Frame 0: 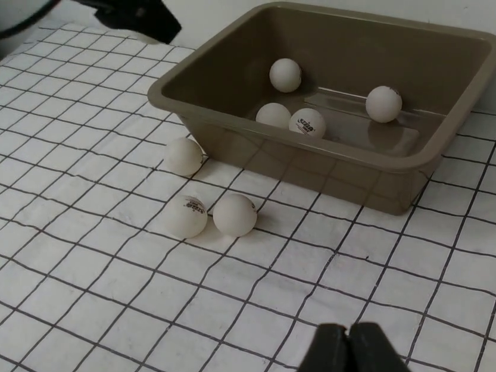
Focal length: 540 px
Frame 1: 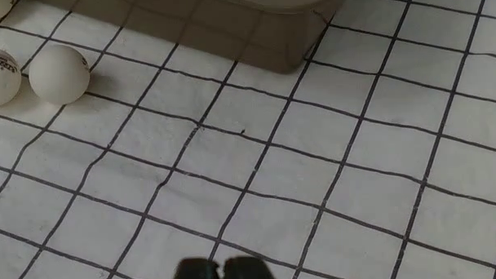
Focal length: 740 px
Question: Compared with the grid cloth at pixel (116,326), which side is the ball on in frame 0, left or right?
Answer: right

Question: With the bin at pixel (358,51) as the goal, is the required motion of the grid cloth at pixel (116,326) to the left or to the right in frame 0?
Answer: right

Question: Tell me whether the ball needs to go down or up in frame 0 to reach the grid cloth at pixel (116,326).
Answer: down

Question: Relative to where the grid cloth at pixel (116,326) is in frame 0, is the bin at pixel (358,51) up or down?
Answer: up

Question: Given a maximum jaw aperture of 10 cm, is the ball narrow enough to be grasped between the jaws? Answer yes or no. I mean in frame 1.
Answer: yes

